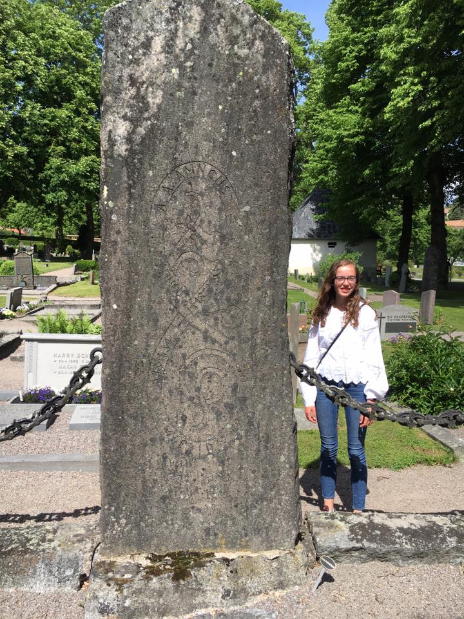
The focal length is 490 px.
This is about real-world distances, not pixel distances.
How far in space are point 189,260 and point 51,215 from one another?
3997cm

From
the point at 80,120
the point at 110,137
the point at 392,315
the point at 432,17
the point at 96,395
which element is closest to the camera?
the point at 110,137

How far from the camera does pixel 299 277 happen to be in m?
37.6

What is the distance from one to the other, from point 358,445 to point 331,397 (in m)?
0.89

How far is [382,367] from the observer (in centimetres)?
371

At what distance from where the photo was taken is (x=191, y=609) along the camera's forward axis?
2.63 meters

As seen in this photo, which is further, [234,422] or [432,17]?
[432,17]

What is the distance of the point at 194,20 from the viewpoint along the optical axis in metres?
2.41

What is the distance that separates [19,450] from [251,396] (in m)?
4.54

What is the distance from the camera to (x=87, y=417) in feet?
22.7

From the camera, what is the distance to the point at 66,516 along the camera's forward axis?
4.15m

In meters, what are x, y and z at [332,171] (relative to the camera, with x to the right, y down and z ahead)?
(5.87, -8.09, 28.81)

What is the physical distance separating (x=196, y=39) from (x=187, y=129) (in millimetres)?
429

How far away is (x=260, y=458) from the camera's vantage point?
2.76 metres

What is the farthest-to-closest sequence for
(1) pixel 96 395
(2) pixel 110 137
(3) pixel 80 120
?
1. (3) pixel 80 120
2. (1) pixel 96 395
3. (2) pixel 110 137

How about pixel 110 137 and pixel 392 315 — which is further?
pixel 392 315

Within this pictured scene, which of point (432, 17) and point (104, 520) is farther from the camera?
point (432, 17)

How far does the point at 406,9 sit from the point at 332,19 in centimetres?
987

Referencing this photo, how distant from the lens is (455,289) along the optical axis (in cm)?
2736

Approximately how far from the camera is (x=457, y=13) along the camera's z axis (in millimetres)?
17938

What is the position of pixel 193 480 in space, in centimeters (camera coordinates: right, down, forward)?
(-22, 95, 275)

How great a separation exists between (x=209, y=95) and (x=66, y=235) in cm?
6490

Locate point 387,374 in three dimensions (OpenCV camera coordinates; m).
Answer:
(2.57, 1.07, 8.12)
